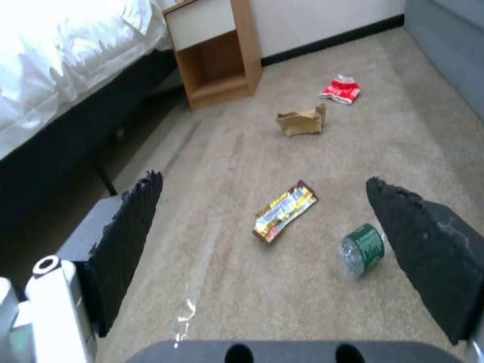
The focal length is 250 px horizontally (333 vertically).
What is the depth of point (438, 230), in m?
0.081
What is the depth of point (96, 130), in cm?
99.4
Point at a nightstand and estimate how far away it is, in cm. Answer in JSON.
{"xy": [217, 51], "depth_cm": 162.6}
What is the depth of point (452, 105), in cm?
76.9
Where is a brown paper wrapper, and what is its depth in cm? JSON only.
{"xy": [301, 120], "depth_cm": 91.0}
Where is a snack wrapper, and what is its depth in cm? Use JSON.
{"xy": [285, 211], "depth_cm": 67.1}
